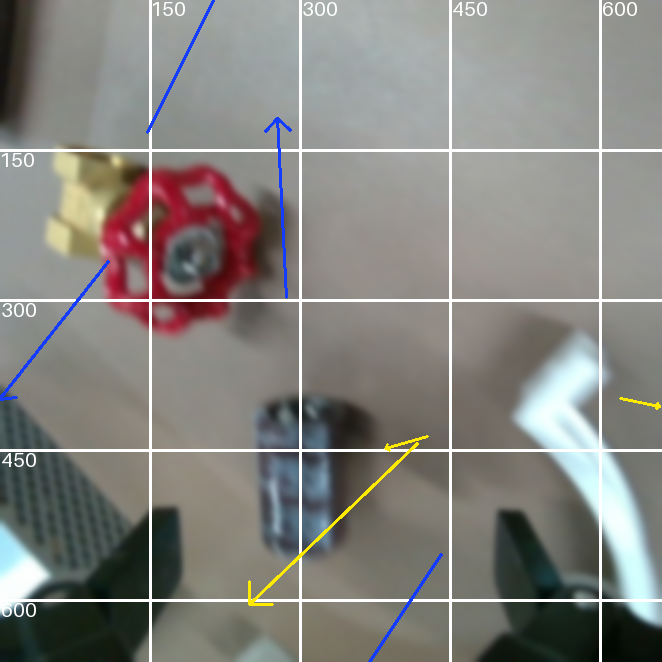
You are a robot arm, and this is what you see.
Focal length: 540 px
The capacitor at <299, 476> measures 0.029m across.
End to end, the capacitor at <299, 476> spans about 0.052m.
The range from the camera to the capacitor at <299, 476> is 0.169m.
